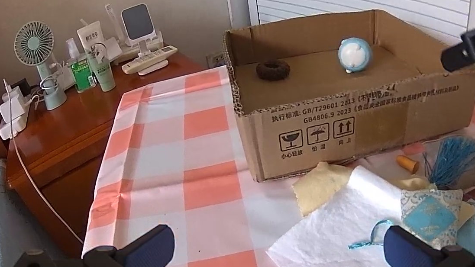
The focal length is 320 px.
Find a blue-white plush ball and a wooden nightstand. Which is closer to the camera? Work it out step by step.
Blue-white plush ball: pixel (353, 51), depth ~ 40.1 cm
Wooden nightstand: pixel (62, 143), depth ~ 50.2 cm
Compare the depths: 40.1 < 50.2
Closer: blue-white plush ball
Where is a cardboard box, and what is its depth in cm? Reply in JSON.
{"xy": [327, 114], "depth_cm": 26.9}
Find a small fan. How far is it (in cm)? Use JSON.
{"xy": [33, 43], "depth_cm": 54.1}
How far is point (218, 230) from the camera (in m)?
0.27
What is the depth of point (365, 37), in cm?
49.7
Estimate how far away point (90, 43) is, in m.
0.57
